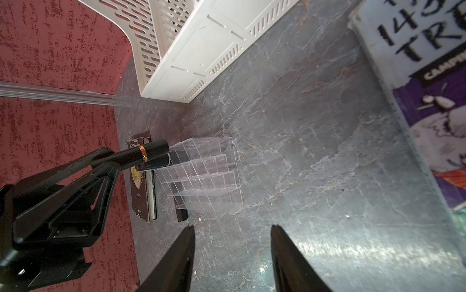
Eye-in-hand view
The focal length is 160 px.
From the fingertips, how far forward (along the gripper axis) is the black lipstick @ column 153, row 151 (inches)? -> 4.5
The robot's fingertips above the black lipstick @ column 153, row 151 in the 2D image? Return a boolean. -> False
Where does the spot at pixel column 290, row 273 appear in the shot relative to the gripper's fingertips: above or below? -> Below
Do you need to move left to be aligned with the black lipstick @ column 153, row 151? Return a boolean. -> True
